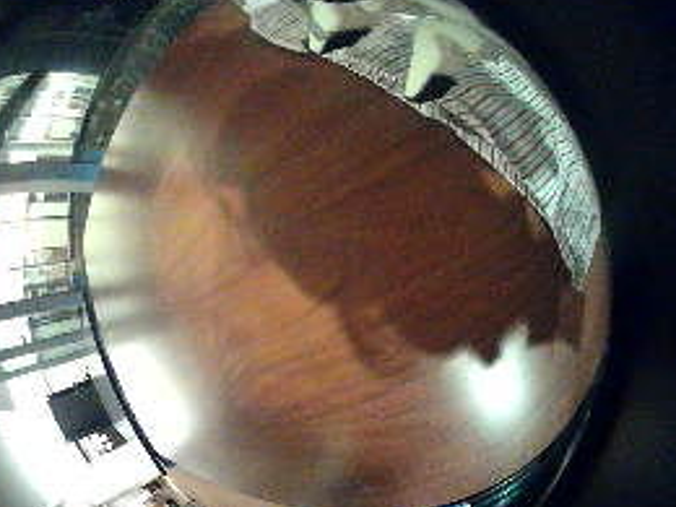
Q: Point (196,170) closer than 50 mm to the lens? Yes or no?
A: No.
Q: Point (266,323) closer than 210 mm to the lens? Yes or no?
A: Yes.
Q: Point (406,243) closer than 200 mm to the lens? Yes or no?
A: Yes.
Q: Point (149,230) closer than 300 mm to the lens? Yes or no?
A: Yes.
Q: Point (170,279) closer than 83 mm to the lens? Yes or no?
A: No.
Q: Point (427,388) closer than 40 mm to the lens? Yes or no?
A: No.
